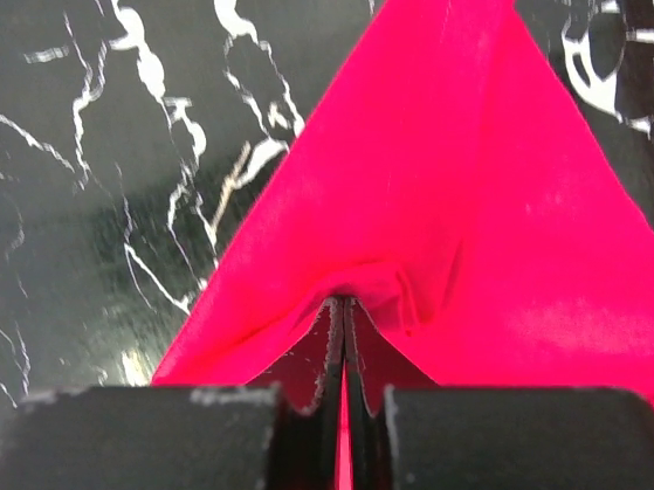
Say the depth of the point at (339,160). (in millimeters) 149
Please report the distance between the lens and the point at (324,387). (in millimeters) 78
What's the distance to the point at (310,47) from the camera position in millimeters? 147
Has the point at (276,301) got more than 300 mm of space between it and the camera? Answer yes or no. No
